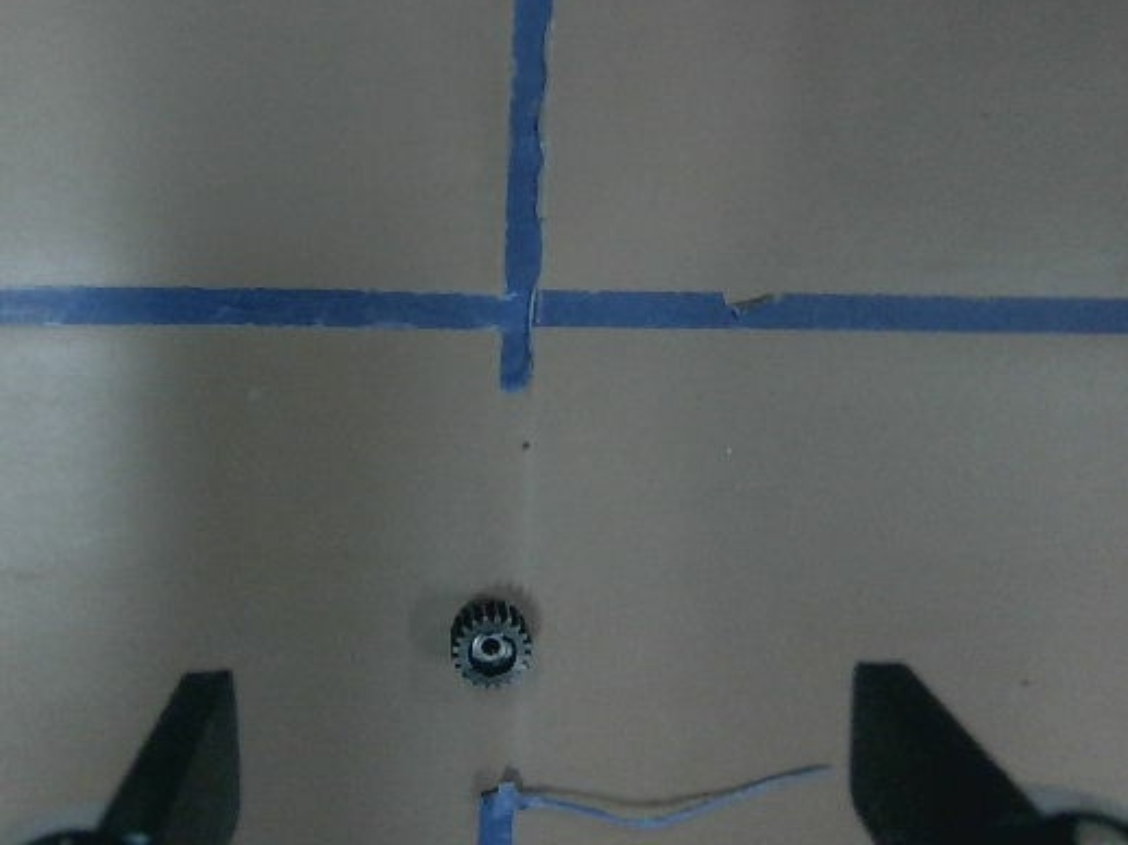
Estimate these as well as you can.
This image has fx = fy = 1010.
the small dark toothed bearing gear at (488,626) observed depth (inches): 10.8
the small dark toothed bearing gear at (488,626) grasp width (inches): 0.8
